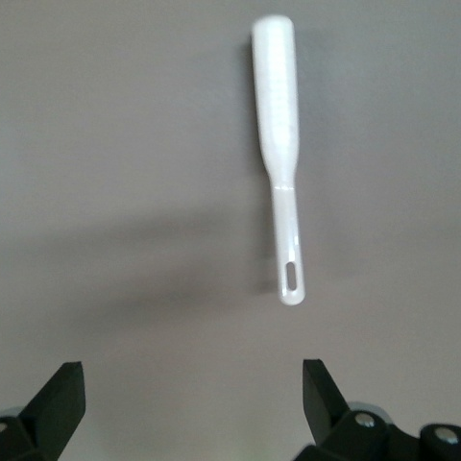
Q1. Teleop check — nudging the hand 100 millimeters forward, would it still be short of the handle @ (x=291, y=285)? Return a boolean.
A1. True

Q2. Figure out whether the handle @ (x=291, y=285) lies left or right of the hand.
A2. The side of the gripper that the handle @ (x=291, y=285) is on is the right.

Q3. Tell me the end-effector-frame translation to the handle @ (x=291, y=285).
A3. Measured from the fingertips in the gripper frame, the handle @ (x=291, y=285) lies 90 millimeters right, 24 millimeters down and 229 millimeters forward.

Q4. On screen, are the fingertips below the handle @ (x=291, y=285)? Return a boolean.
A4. True.

